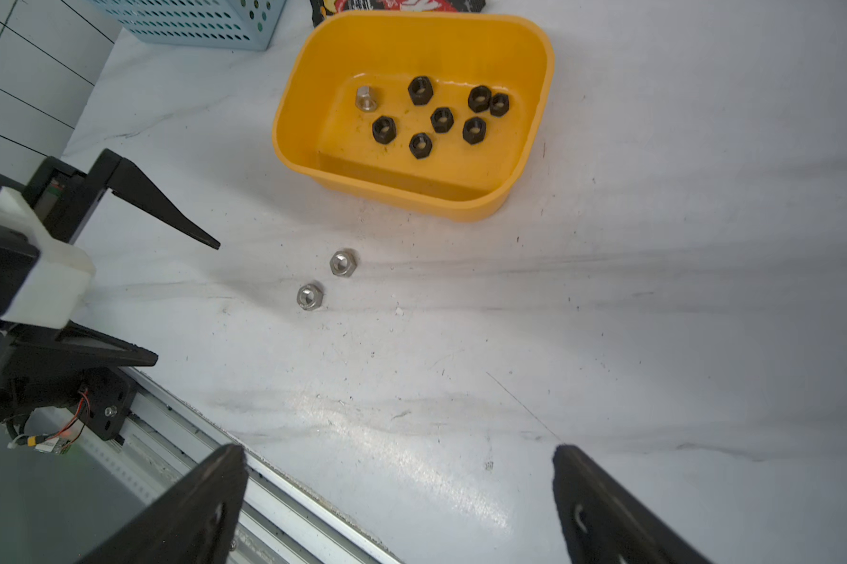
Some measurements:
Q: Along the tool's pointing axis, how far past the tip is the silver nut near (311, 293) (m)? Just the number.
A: 0.237
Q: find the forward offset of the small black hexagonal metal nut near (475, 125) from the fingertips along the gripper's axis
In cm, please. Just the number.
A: 28.8
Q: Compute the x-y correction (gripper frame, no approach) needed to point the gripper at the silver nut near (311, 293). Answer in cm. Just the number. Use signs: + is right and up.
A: [-9.7, -7.6]
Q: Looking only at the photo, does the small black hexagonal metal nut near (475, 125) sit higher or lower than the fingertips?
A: higher
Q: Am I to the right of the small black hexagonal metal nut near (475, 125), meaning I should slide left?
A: nope
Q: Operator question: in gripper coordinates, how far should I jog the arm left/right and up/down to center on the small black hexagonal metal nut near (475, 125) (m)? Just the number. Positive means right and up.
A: [0.073, 0.076]
